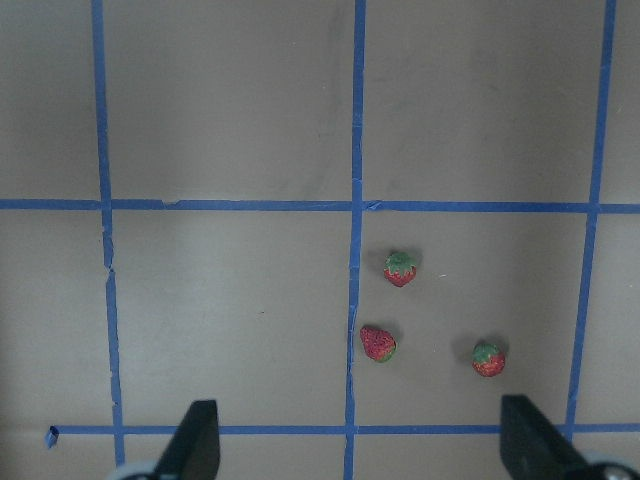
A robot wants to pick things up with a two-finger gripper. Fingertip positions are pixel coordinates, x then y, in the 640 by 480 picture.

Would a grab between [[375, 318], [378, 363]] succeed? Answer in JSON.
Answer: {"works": true}

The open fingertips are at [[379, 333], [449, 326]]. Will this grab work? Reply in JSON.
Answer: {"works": false, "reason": "finger_hits_object"}

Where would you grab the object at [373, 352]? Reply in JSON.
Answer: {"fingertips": [[353, 351], [401, 331]]}

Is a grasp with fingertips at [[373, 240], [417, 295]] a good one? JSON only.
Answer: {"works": true}

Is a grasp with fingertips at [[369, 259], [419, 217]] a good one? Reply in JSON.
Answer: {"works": false, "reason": "slips"}

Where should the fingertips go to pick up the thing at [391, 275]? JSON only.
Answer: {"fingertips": [[378, 284], [416, 247]]}

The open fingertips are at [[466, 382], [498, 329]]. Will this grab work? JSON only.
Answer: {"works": true}

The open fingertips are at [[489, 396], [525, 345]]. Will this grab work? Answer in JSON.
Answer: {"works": false, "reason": "misses"}

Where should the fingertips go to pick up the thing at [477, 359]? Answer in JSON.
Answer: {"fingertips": [[464, 373], [502, 338]]}

